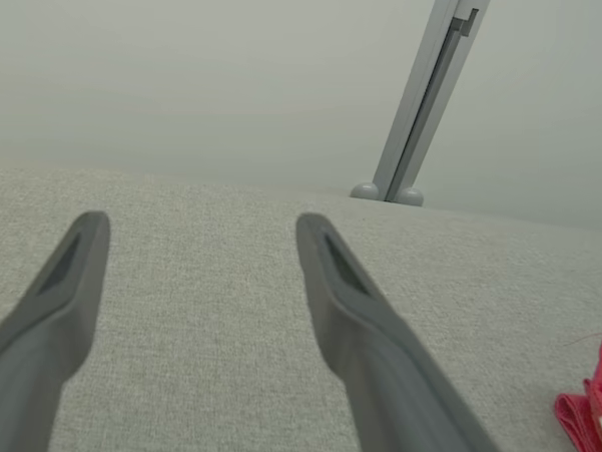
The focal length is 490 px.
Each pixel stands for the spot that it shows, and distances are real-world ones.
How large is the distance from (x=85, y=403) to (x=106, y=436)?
1.9 cm

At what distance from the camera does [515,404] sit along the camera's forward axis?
272 millimetres

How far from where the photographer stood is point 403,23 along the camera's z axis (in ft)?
2.08

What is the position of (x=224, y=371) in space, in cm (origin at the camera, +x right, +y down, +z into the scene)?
(-3.8, 7.1, 24.2)

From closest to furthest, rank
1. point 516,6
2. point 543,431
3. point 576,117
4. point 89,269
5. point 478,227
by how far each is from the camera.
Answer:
point 89,269, point 543,431, point 478,227, point 516,6, point 576,117

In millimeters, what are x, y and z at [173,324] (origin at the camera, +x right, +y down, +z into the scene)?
(-69, 53, 260)

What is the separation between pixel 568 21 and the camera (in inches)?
26.19

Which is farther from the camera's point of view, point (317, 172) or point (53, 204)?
point (317, 172)

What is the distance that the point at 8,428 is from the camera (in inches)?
2.34

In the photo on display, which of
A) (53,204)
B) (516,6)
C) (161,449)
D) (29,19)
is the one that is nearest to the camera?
(161,449)

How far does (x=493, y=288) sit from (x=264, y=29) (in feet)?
1.39

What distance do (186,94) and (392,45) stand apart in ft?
0.91

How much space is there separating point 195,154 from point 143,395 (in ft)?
1.70

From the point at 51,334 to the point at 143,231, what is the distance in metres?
0.27

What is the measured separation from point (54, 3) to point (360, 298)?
0.64 meters

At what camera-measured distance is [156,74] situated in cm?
62.6

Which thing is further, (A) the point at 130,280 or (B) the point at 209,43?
(B) the point at 209,43

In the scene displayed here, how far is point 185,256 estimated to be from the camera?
31.2 centimetres

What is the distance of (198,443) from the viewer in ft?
0.69

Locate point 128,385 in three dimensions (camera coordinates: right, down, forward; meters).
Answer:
(-0.080, 0.075, 0.223)

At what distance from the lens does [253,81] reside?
0.65 m

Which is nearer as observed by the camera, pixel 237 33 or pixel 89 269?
pixel 89 269

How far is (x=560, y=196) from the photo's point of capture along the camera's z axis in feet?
2.68
